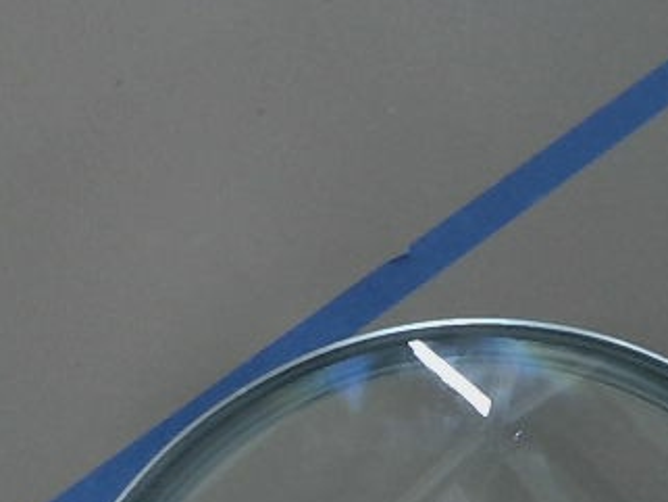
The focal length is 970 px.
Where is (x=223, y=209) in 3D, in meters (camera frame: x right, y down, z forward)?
(-0.027, -0.010, 0.247)

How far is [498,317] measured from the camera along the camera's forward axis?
237 mm

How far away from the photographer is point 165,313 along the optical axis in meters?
0.242

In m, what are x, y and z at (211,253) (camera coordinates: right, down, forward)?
(-0.030, 0.001, 0.245)

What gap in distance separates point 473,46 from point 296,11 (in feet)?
0.155

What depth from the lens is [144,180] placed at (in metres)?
0.250

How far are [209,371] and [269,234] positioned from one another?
0.037 m

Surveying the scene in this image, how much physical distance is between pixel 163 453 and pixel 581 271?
0.358ft

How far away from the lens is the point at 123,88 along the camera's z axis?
256 millimetres

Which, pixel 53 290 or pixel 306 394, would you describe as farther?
pixel 53 290

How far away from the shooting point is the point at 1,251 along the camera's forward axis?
24.8 cm

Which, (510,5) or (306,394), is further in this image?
(510,5)

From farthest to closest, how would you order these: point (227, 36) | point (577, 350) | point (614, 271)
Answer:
point (227, 36)
point (614, 271)
point (577, 350)

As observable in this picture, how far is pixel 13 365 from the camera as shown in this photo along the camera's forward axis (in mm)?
242

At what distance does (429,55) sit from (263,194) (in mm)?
57

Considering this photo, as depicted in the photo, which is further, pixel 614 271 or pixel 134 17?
pixel 134 17

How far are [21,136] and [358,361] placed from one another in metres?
0.105

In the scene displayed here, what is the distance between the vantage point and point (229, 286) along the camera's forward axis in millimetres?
243

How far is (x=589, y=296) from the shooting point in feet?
0.777

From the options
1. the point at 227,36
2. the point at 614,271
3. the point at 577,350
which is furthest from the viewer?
the point at 227,36

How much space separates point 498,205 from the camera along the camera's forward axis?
244 millimetres

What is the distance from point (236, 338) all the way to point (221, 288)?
0.013 metres

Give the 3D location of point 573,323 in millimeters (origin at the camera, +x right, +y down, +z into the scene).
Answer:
(60, 18, 236)
